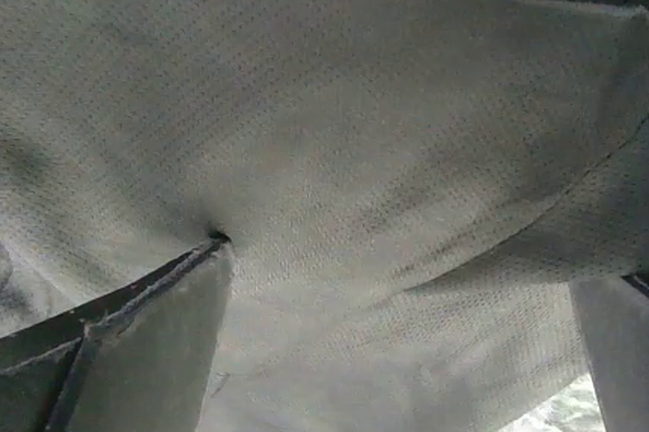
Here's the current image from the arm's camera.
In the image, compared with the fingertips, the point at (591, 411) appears lower.
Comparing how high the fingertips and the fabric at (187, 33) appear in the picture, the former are lower.
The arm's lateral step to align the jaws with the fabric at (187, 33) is 4.0 cm to the left.
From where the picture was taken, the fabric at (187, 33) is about 11.1 cm away.
